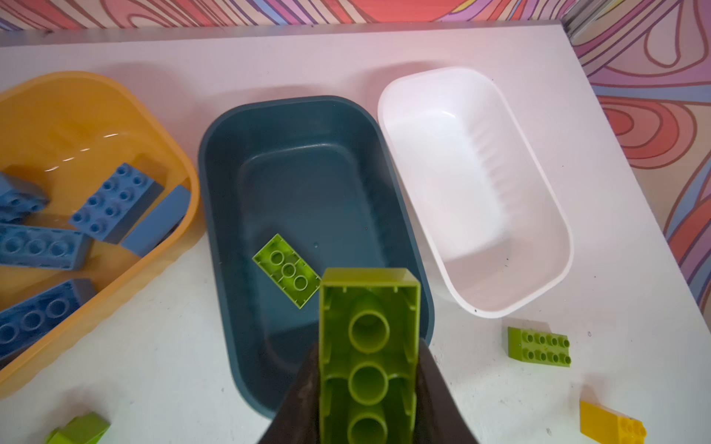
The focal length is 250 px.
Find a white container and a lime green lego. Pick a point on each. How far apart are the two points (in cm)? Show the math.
White container: at (494, 230), depth ~ 32.1 cm
Lime green lego: at (369, 319), depth ~ 7.6 cm
Difference in the image plane ~ 17.5 cm
Depth difference = 32.1 - 7.6 = 24.5 cm
Distance = sqrt(difference in the image plane**2 + depth difference**2) = sqrt(17.5**2 + 24.5**2) = 30.1 cm
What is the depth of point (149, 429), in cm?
21.0
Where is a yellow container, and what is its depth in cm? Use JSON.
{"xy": [77, 127], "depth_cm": 22.8}
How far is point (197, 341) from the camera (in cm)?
23.0
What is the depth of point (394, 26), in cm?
39.1
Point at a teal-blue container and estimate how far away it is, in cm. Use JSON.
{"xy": [297, 173], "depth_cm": 28.2}
